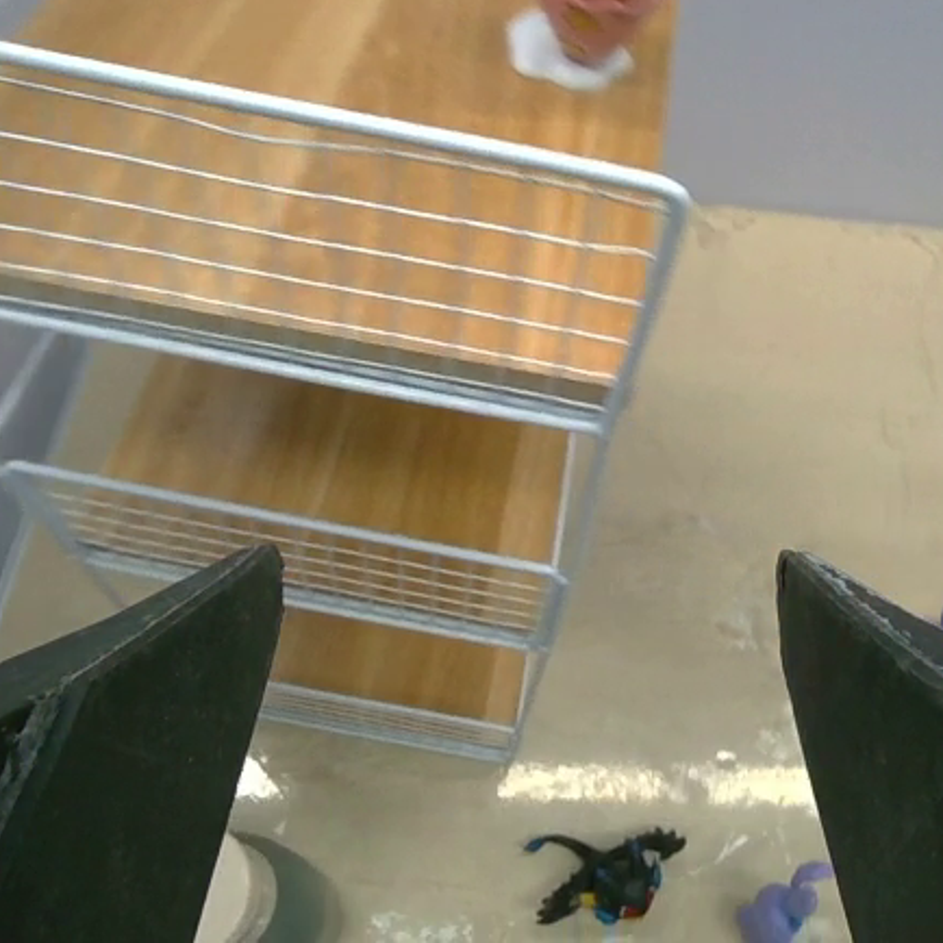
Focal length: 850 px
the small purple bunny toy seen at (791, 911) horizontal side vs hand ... Right.
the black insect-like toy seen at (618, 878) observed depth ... 467 millimetres.
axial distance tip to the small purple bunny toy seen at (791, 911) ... 31 millimetres.
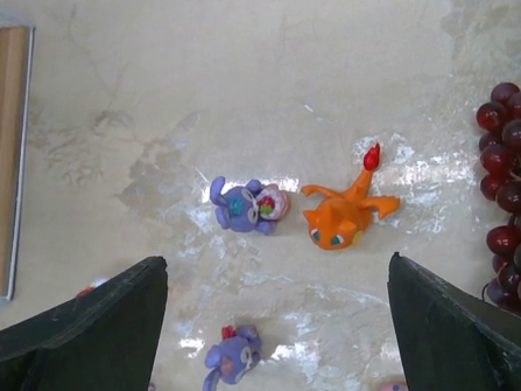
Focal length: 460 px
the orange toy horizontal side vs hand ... Right.
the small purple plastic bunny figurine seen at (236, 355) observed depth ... 352 millimetres.
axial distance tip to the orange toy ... 115 millimetres.
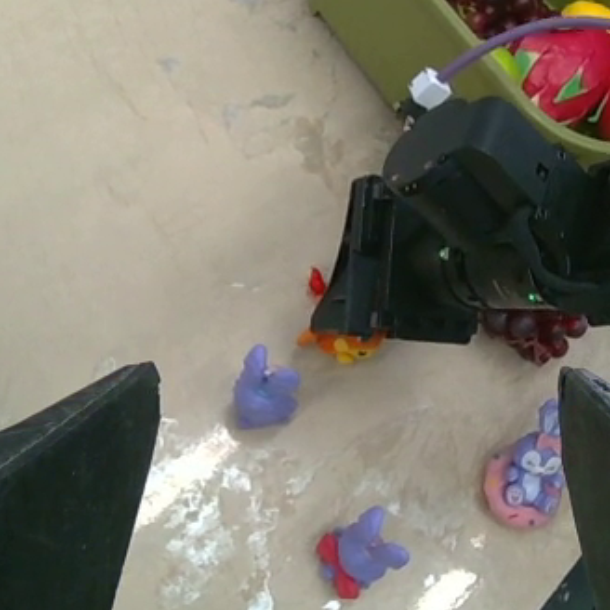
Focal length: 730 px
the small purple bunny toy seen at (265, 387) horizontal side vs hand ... Left.
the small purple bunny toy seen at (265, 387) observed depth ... 461 millimetres.
